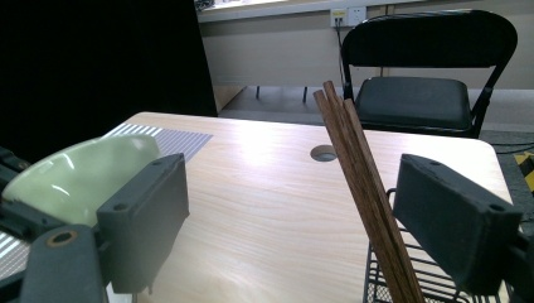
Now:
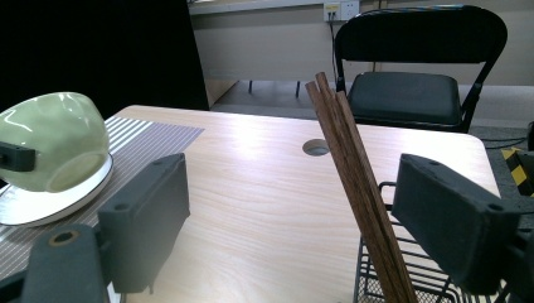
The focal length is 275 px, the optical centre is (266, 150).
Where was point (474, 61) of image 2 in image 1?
[483, 65]
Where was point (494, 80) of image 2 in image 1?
[505, 83]
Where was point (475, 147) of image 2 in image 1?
[485, 152]
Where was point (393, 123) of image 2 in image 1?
[401, 128]
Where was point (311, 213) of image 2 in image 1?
[319, 219]
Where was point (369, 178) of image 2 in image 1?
[377, 184]
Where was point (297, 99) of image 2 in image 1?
[305, 104]
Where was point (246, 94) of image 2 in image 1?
[253, 99]
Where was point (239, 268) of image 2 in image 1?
[248, 273]
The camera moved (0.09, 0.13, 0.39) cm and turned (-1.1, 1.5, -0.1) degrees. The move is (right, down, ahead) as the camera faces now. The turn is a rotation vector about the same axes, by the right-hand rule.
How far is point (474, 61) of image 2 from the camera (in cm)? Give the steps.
In image 1: (483, 65)
Lens distortion: small
Without the rotation = (483, 65) rotated by (1.1, -1.5, 0.1) degrees = (473, 61)
Disparity in x = 473 - 474 = -1 px, too small to triangulate
Depth ≈ 78.3 cm
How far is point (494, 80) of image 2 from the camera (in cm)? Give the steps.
In image 1: (505, 83)
Lens distortion: small
Without the rotation = (505, 83) rotated by (1.1, -1.5, 0.1) degrees = (494, 79)
Disparity in y = 79 - 80 = -1 px, too small to triangulate
Depth ≈ 132.6 cm
